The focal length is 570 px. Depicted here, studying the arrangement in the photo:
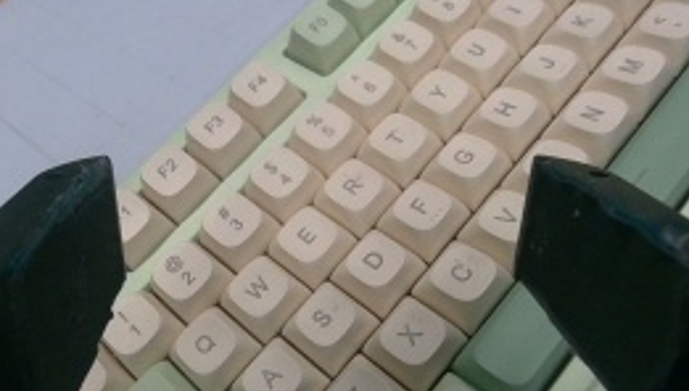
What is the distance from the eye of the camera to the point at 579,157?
0.489 feet

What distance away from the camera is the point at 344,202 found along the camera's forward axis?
0.503 feet

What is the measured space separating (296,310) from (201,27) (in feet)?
0.56

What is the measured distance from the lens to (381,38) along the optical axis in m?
0.18

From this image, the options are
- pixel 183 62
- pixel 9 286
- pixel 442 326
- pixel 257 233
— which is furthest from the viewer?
pixel 183 62

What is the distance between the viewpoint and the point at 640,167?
0.475ft

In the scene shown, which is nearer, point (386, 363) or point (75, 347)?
point (75, 347)

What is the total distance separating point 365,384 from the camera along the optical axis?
0.413 ft

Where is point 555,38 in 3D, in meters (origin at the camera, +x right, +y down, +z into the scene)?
(0.060, -0.045, 0.173)

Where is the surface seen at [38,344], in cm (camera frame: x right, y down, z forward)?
(-4.1, 2.0, 7.1)

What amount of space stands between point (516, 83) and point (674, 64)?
0.04 m

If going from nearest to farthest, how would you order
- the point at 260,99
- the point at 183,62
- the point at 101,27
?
the point at 260,99
the point at 183,62
the point at 101,27

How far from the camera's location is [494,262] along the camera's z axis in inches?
5.39

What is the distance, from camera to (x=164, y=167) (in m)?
0.16

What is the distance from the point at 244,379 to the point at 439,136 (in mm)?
85

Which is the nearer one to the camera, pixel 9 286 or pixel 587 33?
pixel 9 286

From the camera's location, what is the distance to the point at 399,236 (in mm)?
147

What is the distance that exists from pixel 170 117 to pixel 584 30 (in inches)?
6.03

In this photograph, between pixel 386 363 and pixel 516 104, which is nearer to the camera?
pixel 386 363

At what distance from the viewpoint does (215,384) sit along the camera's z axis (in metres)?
0.13

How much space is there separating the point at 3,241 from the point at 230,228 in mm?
81

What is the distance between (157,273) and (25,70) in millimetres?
187

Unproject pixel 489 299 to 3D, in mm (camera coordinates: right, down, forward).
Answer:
(33, 25, 135)
